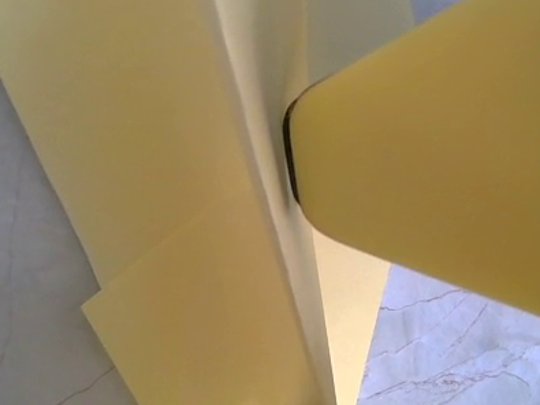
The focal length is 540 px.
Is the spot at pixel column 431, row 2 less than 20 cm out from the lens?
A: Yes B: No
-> A
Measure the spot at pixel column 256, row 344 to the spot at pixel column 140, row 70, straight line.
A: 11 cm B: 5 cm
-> B
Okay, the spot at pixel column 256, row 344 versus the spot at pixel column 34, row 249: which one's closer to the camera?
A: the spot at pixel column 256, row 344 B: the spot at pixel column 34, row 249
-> B
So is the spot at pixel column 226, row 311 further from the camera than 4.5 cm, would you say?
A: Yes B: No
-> A
